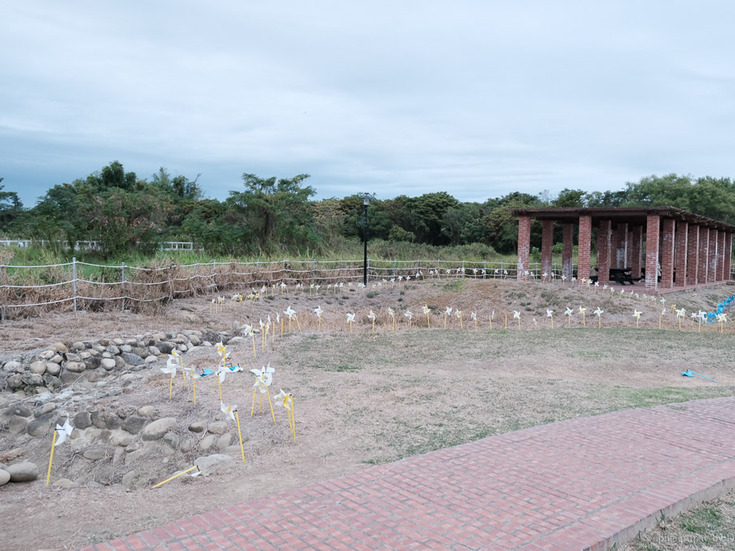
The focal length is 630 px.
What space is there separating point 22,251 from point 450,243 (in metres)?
37.4

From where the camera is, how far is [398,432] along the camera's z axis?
591cm

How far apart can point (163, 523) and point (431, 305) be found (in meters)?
15.7

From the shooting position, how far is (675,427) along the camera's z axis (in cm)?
590

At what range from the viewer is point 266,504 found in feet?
14.0

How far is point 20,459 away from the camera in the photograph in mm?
6271

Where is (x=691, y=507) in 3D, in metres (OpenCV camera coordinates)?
(2.23, 1.59, 4.28)

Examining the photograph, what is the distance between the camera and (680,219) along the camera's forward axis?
2587cm

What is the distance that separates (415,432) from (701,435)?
2589mm

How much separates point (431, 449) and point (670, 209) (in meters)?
19.6

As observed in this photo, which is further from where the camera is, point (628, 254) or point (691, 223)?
point (628, 254)

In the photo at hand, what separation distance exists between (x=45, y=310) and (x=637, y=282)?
943 inches

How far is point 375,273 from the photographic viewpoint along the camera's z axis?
26203mm

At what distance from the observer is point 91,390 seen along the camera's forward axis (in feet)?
28.0

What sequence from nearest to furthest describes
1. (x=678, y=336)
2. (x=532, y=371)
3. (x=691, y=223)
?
(x=532, y=371)
(x=678, y=336)
(x=691, y=223)

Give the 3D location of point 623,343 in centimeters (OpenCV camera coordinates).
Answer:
(481, 127, 1173)

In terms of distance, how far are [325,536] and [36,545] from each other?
1.82 metres

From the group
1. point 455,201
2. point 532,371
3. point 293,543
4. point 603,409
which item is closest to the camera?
point 293,543

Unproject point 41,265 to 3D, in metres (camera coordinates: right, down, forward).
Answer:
(-7.47, -0.24, 14.66)

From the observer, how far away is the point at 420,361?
32.9 ft

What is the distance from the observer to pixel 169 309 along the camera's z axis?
15439 millimetres

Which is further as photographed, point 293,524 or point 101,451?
point 101,451
